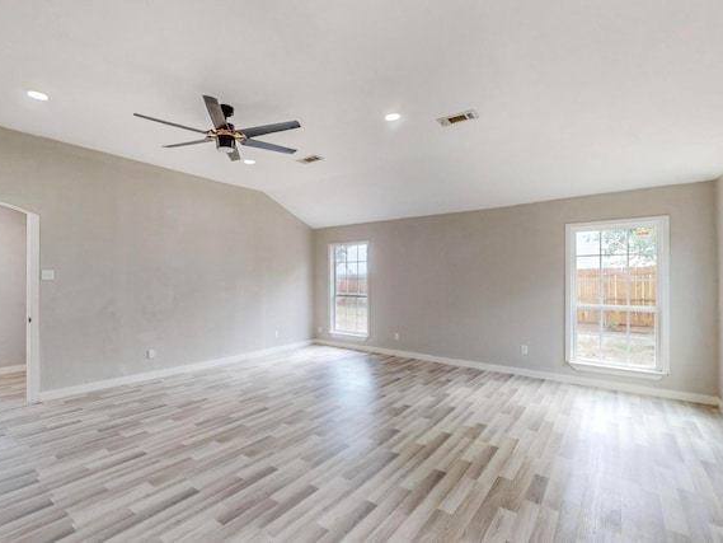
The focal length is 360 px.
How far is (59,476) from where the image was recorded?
2.67 m

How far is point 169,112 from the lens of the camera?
3.37 metres

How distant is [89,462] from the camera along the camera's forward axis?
286 cm

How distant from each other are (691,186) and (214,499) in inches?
225

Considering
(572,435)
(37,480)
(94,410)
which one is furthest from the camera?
(94,410)

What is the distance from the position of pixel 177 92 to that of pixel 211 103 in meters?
0.60

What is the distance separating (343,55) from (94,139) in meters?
3.43

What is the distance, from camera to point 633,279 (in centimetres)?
459

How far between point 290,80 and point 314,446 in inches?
117

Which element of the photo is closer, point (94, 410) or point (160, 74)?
point (160, 74)

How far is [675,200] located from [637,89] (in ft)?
7.84

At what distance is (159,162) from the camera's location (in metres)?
5.04

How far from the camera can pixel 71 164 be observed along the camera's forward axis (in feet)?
14.7

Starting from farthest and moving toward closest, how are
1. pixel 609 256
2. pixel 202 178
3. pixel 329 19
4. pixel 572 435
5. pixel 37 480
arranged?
pixel 202 178
pixel 609 256
pixel 572 435
pixel 37 480
pixel 329 19

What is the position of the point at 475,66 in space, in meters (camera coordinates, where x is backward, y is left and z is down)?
(-2.53, -0.81, -1.44)

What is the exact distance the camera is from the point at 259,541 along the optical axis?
1.99 meters

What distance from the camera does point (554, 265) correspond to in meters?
5.01

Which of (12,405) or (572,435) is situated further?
(12,405)

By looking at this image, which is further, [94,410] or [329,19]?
[94,410]

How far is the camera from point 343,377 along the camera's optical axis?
5246mm

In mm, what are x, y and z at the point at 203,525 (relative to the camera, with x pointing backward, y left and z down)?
(-2117, 913, 1478)

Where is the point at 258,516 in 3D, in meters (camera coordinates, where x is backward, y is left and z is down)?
(-2.19, 0.62, 1.48)

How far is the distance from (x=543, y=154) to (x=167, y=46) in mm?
3687
